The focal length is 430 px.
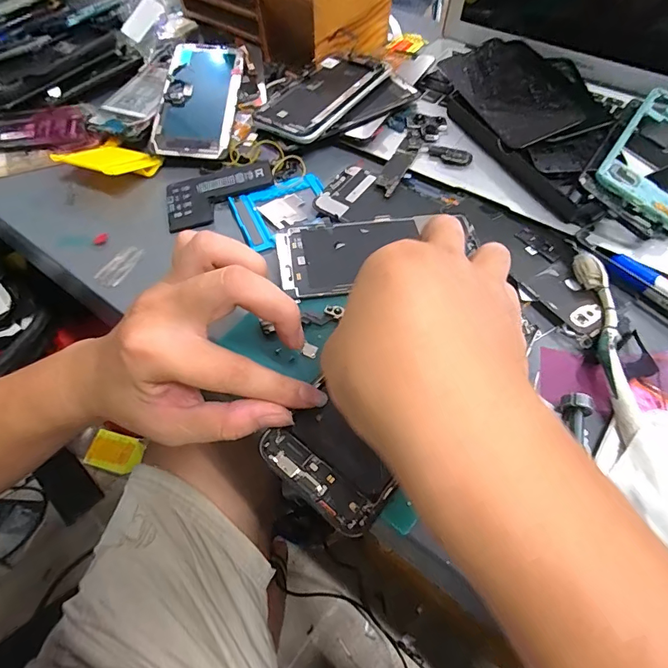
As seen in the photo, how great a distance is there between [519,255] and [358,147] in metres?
0.18

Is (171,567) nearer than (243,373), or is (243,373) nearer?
(243,373)

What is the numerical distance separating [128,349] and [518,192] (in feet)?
1.08

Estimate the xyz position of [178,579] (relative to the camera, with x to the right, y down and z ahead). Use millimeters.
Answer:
(-148, 233, 405)

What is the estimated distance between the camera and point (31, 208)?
0.39m

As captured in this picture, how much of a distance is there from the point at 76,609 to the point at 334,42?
618mm

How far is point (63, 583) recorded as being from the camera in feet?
1.63

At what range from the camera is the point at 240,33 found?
49.2cm

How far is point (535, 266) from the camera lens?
0.33 meters

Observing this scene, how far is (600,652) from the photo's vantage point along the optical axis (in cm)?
9.3

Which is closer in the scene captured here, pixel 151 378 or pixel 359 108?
pixel 151 378

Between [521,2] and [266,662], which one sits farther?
[521,2]

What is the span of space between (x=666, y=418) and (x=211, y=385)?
271 mm

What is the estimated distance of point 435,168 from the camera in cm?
38.5

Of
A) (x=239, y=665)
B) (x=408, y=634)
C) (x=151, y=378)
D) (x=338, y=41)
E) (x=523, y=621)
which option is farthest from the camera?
(x=408, y=634)

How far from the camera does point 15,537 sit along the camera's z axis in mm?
904

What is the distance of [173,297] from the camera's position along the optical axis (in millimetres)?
224

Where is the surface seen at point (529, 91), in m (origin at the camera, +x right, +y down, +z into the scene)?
(0.179, -0.221, 0.390)

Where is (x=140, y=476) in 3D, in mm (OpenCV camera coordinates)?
(-214, 157, 472)

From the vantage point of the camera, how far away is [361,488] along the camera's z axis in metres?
0.23

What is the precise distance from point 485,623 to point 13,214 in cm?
92.8

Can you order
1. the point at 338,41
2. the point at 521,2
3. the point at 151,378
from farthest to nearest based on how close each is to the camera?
the point at 521,2 > the point at 338,41 > the point at 151,378

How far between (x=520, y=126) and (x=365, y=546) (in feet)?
2.63
